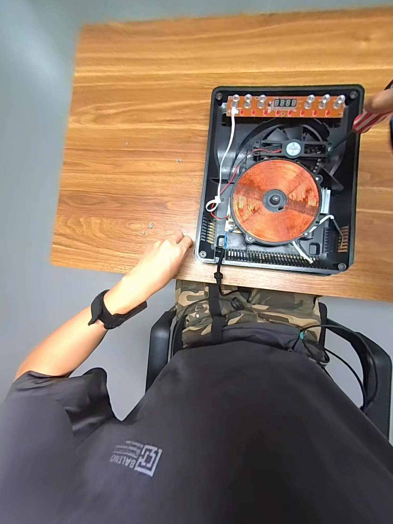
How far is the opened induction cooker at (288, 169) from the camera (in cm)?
39.8
